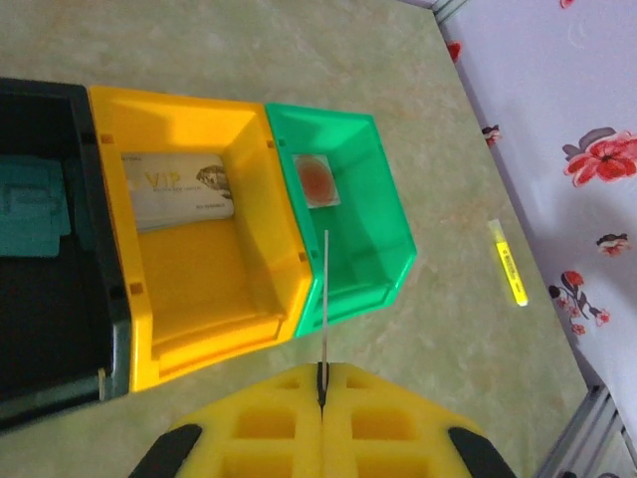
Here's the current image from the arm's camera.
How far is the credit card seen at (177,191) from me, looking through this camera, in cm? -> Looks like 30.8 centimeters.
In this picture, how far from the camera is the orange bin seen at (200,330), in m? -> The orange bin seen at (200,330) sits about 0.269 meters away.
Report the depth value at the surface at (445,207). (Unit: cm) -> Its depth is about 54.2 centimeters.
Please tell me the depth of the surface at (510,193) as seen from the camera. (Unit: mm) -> I'd estimate 711 millimeters.
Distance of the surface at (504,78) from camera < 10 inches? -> Nope
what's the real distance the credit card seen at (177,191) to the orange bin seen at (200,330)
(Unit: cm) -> I'd say 11.1 centimeters.
